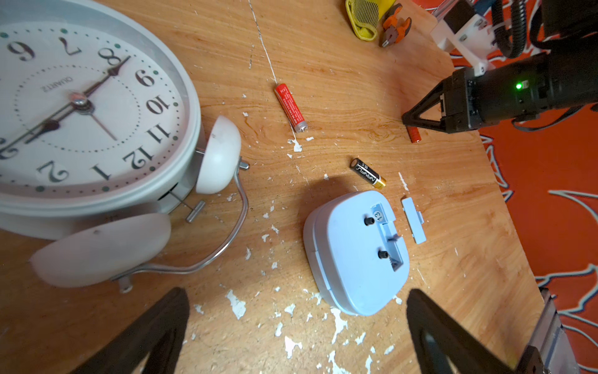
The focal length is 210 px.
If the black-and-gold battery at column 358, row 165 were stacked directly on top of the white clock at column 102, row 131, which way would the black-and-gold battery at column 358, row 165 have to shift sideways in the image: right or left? left
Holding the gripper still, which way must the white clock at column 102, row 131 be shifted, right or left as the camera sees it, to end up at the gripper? right
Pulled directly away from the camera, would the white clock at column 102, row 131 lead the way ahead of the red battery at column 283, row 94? no
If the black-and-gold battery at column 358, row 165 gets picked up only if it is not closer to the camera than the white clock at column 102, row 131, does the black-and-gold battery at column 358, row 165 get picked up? yes
